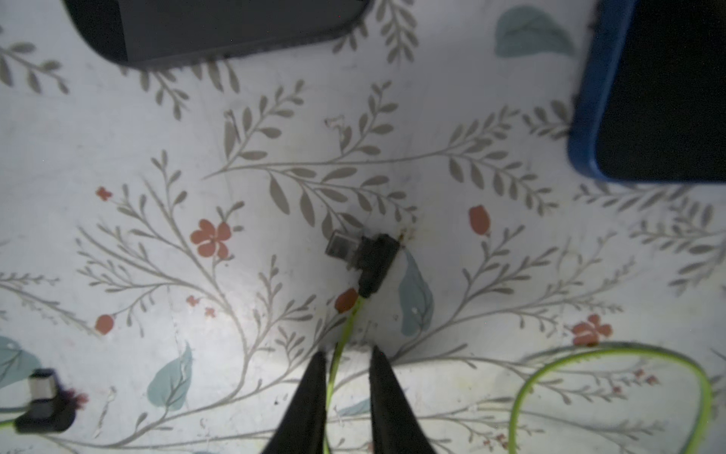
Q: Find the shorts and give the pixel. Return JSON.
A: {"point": null}
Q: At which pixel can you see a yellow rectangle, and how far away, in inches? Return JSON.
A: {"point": null, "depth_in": null}
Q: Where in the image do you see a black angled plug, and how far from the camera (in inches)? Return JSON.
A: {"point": [366, 255], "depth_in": 3.2}
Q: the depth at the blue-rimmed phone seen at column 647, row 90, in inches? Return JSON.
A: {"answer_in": 2.6}
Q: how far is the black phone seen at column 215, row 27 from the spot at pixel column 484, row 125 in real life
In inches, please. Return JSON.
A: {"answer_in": 2.9}
